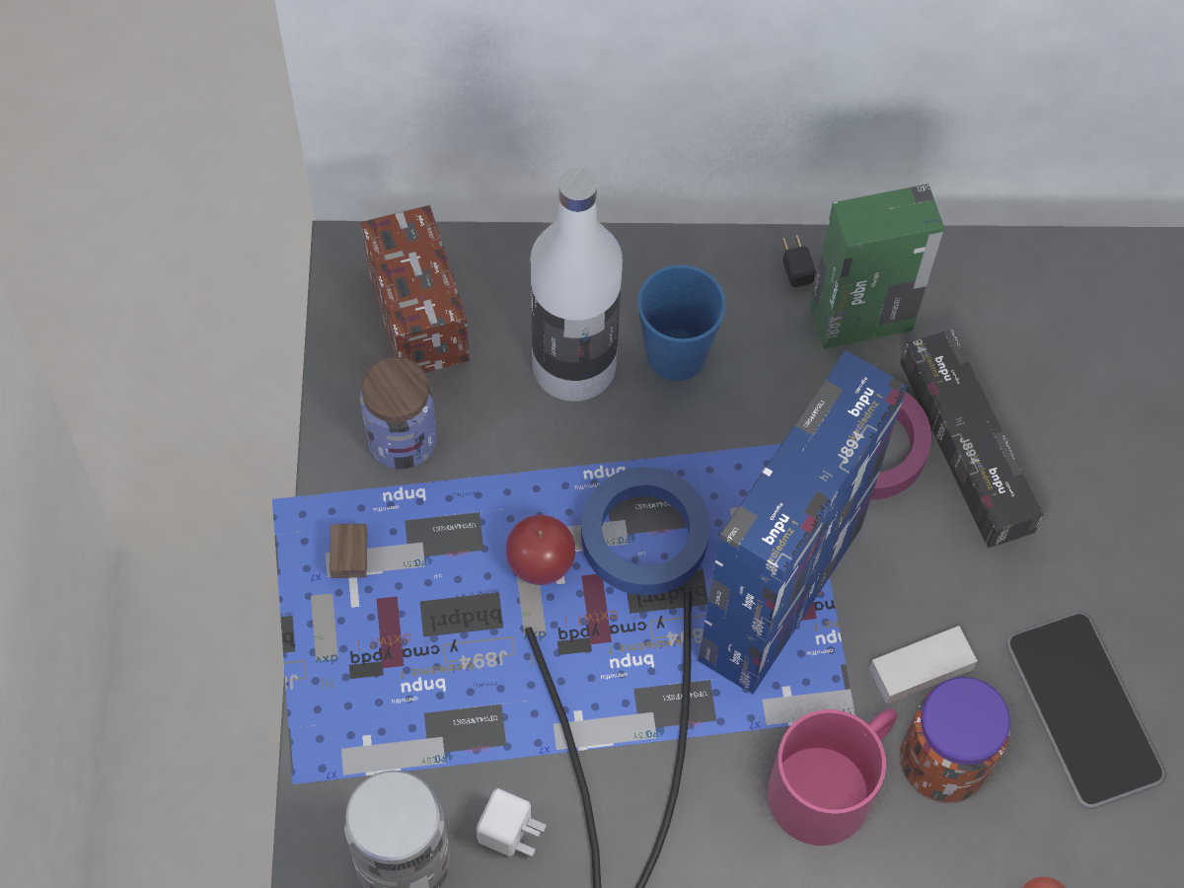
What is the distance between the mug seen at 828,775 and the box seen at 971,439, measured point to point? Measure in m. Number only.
0.32
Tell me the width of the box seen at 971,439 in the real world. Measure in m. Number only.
0.05
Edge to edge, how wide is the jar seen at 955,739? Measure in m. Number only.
0.07
